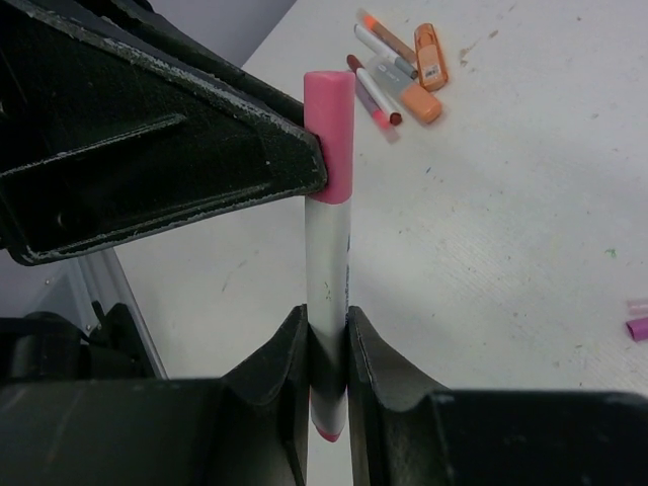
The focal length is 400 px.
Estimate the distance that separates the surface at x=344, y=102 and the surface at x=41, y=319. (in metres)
The distance is about 0.403 metres.
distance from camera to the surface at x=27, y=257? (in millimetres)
I'd say 101 millimetres.
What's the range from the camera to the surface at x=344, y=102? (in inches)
3.5 inches.
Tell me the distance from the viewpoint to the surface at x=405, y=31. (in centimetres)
It's 43.8 centimetres away.
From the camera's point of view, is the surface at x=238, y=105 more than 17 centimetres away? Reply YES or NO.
NO
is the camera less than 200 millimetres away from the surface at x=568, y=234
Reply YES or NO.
NO
